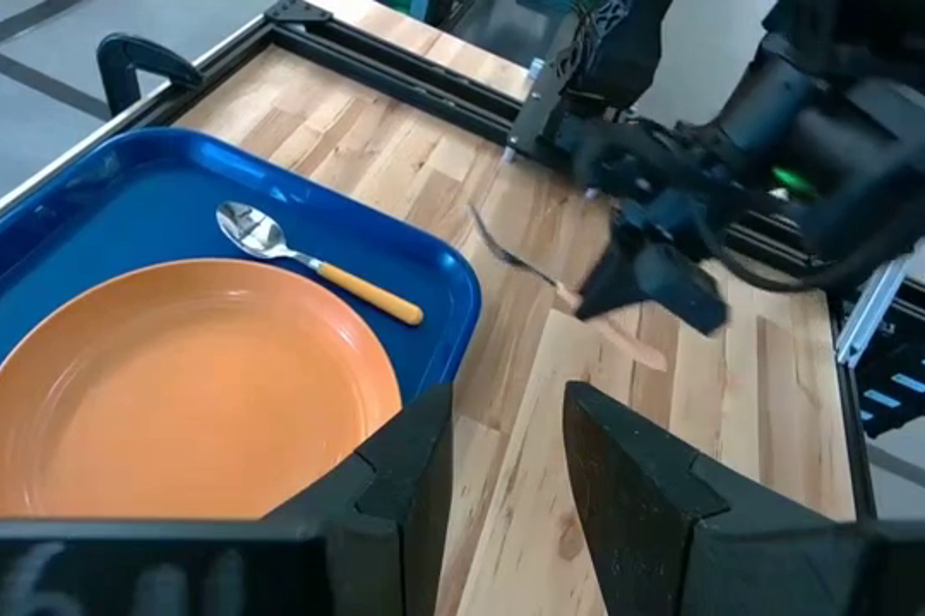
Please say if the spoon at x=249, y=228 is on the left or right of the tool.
Left
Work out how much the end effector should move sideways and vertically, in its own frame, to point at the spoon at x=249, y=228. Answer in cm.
Left by 20.1 cm / down by 4.1 cm
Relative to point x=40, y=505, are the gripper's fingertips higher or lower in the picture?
Higher
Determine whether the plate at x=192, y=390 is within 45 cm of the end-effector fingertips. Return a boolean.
True
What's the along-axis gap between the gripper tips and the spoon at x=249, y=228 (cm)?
Approximately 38.4 cm
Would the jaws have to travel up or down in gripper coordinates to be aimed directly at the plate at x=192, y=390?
Down
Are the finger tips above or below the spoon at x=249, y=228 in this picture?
Below
